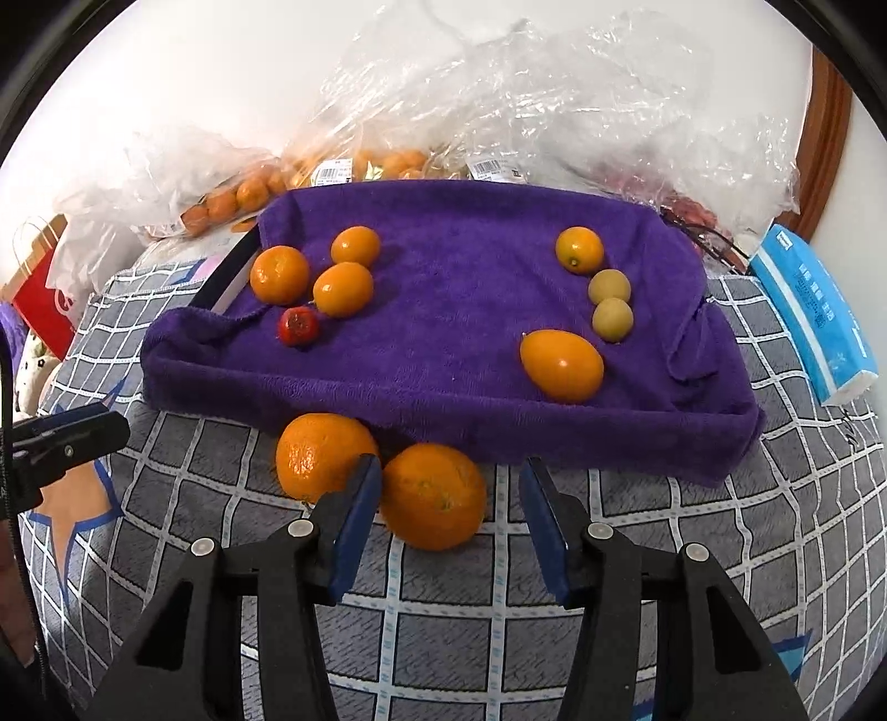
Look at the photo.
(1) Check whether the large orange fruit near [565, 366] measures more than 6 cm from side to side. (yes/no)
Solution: No.
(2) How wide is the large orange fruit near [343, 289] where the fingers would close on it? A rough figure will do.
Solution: Roughly 4 cm.
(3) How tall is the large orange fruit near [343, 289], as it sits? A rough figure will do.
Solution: It's 3 cm tall.
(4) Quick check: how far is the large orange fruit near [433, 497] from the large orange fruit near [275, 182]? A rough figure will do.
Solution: Roughly 40 cm in a straight line.
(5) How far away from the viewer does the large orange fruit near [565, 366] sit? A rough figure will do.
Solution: Roughly 15 cm from the viewpoint.
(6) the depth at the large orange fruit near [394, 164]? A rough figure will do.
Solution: 29 cm from the camera.
